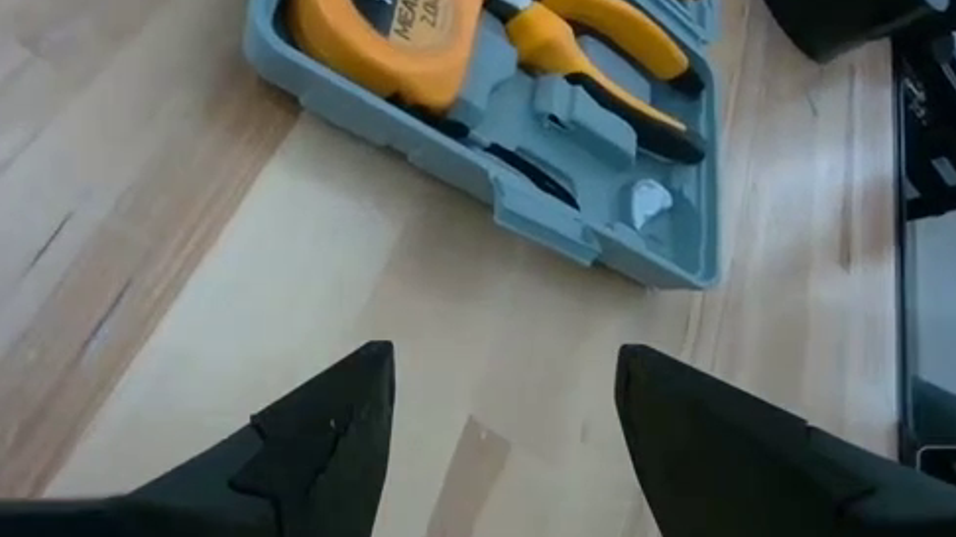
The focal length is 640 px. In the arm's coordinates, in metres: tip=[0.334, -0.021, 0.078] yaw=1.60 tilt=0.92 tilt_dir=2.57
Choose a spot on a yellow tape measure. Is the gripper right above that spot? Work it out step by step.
Yellow tape measure: at (386, 8)
Going straight down, the gripper lands at: (314, 418)
Gap right in the picture ≈ -0.003 m
Gap up in the picture ≈ 0.115 m
Picture right, in the arm's axes = (cos(yaw), sin(yaw)) = (cos(1.60), sin(1.60)) = (-0.029, 1.000)
Picture up, in the arm's axes = (-sin(yaw), cos(yaw)) = (-1.000, -0.029)
Move = gap right * picture right + gap up * picture up = -0.003 * (-0.029, 1.000) + 0.115 * (-1.000, -0.029) = (-0.115, -0.006) m
Target = tip + move = (0.334, -0.021) + (-0.115, -0.006) = (0.219, -0.027) m
Length of the move = sqrt((-0.115)^2 + (-0.006)^2) = 0.115 m
Lined up (within 0.02 m)? 0.115 >= 0.02, so no
